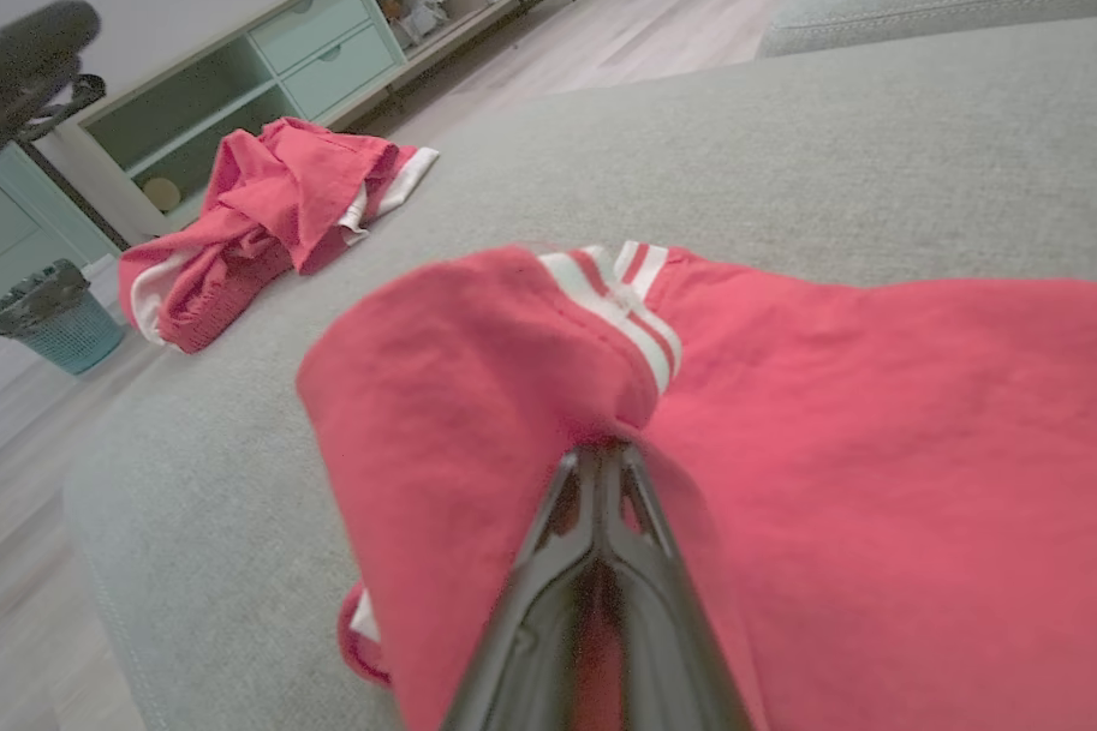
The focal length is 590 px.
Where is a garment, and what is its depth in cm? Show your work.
Location: (306, 181)
Endpoints: (125, 311), (364, 135)
Span in pixels = sqrt((364 - 125)^2 + (311 - 135)^2) = 297 px
Real span ≈ 19.5 cm
Depth = focal length * real span / span in pixels = 590 * 19.5 / 297 = 38.7 cm
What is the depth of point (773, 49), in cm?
51.8
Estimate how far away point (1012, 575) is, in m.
0.09
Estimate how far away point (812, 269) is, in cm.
18.8
